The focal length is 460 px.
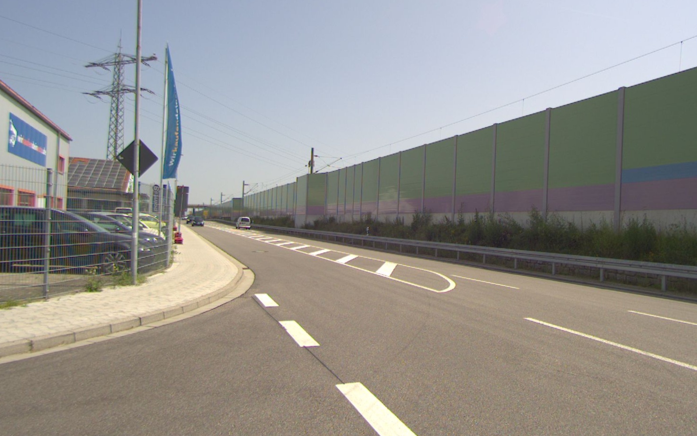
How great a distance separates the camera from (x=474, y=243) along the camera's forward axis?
67.1 feet

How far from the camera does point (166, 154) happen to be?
18355mm

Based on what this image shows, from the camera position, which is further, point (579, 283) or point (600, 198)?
point (600, 198)

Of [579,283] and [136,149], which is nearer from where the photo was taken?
[136,149]

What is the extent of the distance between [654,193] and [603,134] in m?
3.20

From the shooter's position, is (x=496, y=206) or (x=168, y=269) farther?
(x=496, y=206)

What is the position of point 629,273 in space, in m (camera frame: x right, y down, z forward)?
(9.17, 1.75, 14.94)

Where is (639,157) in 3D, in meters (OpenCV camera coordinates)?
(10.64, -2.13, 16.71)

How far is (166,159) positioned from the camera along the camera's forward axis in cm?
1820

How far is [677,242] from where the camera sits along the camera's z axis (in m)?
14.1

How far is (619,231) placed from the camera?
15.7 meters

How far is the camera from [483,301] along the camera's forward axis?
29.3 feet

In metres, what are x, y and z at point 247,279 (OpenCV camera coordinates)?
(-2.53, 1.50, 11.75)

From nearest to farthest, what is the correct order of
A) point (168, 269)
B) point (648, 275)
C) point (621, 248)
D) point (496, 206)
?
1. point (168, 269)
2. point (648, 275)
3. point (621, 248)
4. point (496, 206)

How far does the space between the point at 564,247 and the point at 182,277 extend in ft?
47.9

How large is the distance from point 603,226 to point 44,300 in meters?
17.8

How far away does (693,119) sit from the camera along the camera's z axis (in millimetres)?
15031

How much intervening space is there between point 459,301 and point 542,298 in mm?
1807

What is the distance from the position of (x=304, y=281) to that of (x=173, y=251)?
740 cm

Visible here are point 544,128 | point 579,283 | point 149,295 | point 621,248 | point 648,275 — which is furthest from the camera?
point 544,128

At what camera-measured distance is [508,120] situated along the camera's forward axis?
23.5 meters

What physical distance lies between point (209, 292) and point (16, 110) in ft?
83.0

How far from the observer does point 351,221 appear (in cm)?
4099
